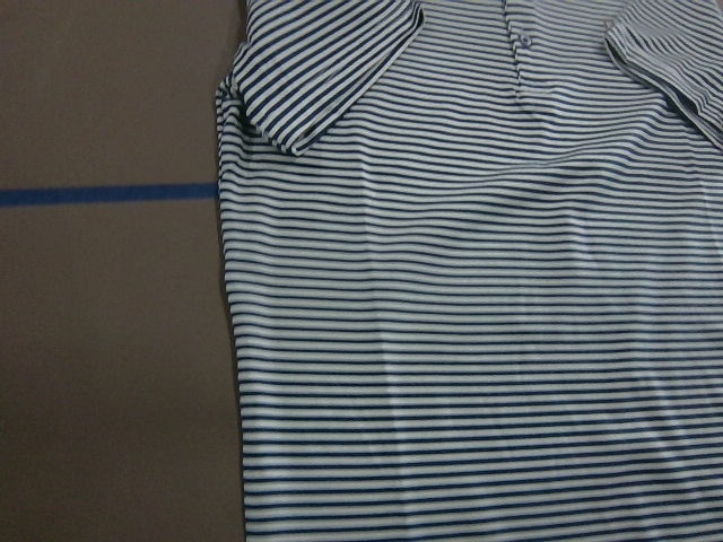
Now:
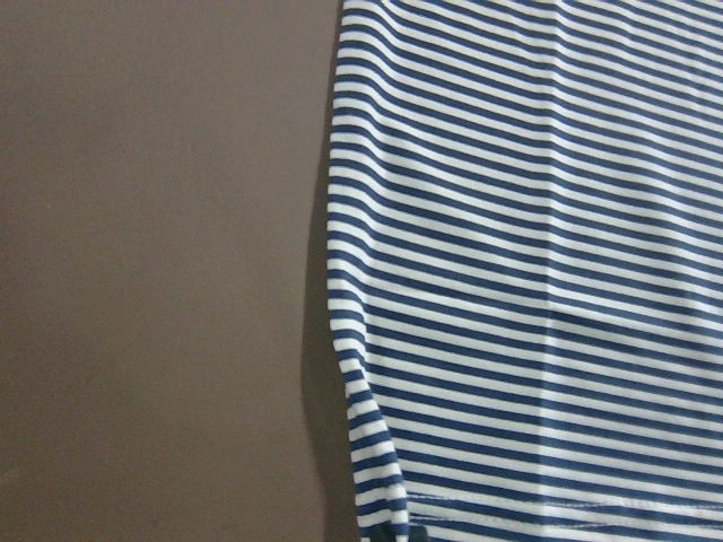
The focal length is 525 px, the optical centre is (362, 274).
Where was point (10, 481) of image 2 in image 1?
out of view
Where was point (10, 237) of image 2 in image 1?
out of view
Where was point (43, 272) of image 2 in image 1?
out of view
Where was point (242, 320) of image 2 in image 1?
out of view
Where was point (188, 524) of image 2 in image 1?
out of view
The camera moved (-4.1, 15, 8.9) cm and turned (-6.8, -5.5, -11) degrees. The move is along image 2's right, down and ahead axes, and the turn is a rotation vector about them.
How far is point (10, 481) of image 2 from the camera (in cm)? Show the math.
Match in image 1: out of view, so can't triangulate
Depth by eye ≈ 15.1 cm
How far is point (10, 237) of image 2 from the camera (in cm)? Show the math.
Match in image 1: out of view, so can't triangulate
Depth by eye ≈ 16.0 cm
